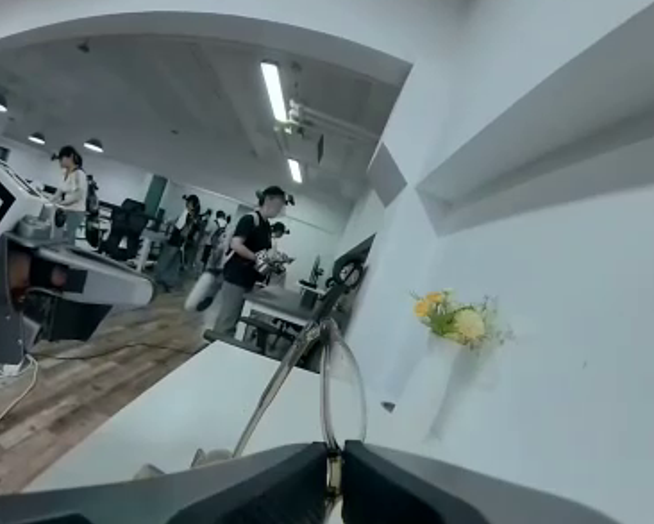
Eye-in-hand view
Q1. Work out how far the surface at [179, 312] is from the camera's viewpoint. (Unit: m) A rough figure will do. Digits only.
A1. 3.26

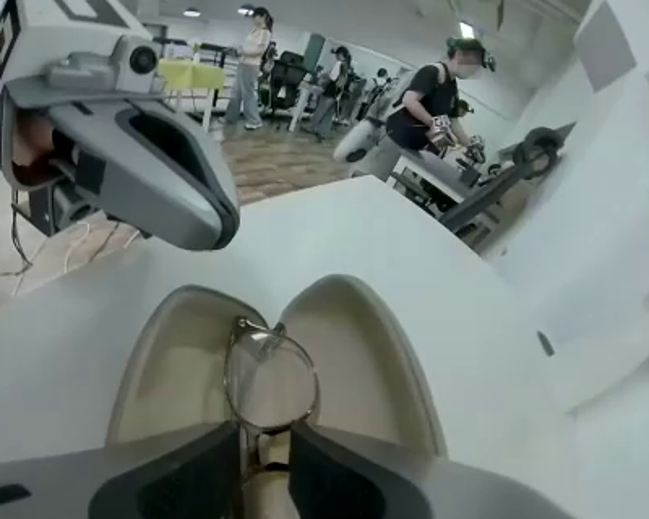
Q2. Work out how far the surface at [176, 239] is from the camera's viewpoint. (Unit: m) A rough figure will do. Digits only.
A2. 0.10

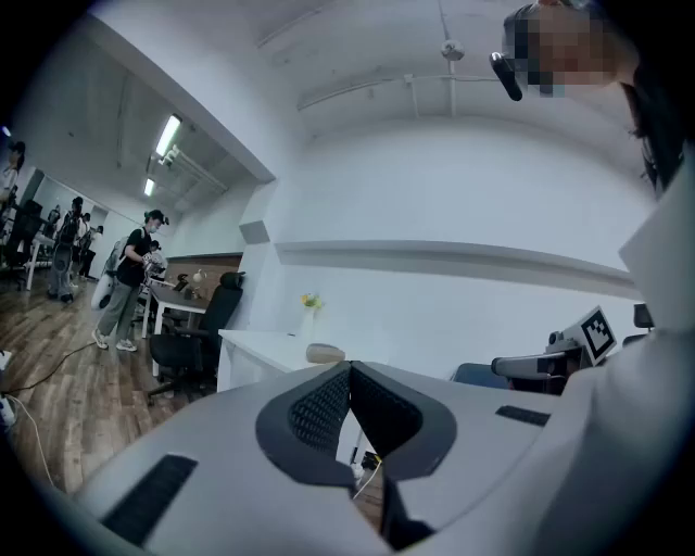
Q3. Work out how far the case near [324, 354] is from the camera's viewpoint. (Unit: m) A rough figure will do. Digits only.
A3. 0.65

